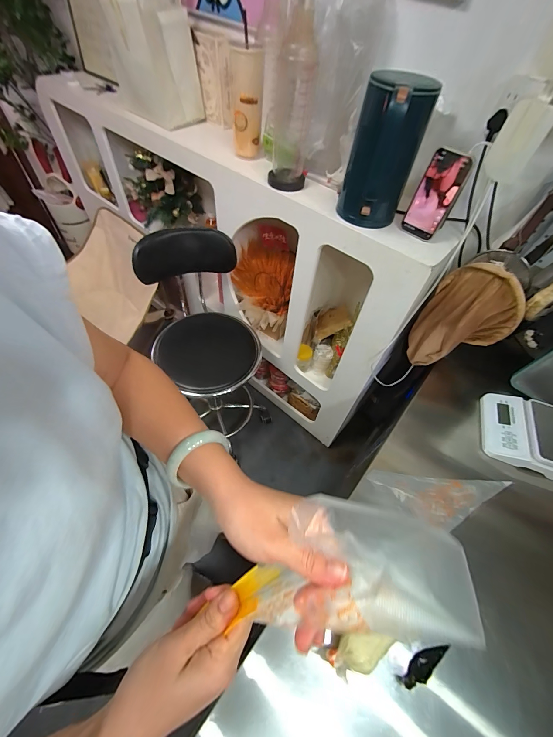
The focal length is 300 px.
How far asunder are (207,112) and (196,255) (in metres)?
0.488

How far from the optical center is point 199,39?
34.86 inches

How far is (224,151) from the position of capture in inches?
35.79

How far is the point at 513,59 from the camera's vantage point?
0.551m

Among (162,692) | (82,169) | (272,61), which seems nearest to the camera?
(162,692)

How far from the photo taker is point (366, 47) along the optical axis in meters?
0.614

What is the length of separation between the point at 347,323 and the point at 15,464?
1.041m

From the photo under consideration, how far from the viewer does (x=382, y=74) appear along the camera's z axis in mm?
545

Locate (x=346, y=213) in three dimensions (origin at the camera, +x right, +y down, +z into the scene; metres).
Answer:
(0.161, -0.358, 0.690)

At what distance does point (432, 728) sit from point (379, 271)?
1.791 m

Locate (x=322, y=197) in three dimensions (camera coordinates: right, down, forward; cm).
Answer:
(11.8, -44.5, 77.9)

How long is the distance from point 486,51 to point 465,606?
88.9cm

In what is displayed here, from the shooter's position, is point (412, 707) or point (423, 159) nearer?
point (423, 159)

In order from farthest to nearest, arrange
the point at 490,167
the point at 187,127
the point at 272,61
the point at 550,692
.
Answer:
1. the point at 550,692
2. the point at 187,127
3. the point at 272,61
4. the point at 490,167

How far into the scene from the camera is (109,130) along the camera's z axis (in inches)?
45.21

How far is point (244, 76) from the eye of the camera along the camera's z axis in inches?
29.21

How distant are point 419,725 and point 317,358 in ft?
5.061

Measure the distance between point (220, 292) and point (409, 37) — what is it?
1144 millimetres

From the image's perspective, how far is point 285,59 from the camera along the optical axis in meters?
0.590

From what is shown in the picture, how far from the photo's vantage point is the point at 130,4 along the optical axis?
30.82 inches

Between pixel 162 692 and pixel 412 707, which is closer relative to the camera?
pixel 162 692

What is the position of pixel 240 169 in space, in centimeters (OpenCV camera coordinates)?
(-9.9, -55.6, 83.6)

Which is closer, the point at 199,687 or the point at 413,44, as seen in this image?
the point at 199,687
